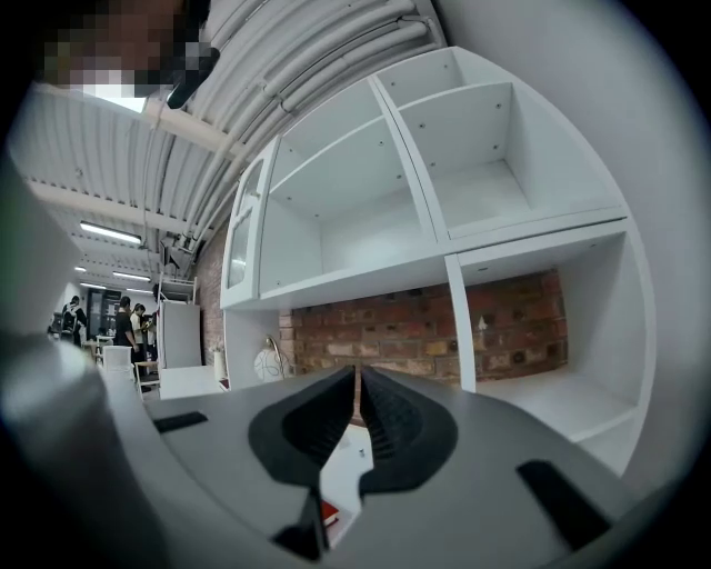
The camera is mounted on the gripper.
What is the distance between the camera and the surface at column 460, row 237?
About 17.7 cm
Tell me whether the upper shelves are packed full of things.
No, the upper shelves are empty.
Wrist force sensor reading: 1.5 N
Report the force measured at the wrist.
The wrist force sensor reads 1.5 N.
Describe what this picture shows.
A gripper with black fingers points toward a white shelving unit against a brick wall, with several people in the background under a ceiling with pipes and lights.
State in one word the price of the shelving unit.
Unknown
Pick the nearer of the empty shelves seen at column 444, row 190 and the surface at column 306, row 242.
The empty shelves seen at column 444, row 190
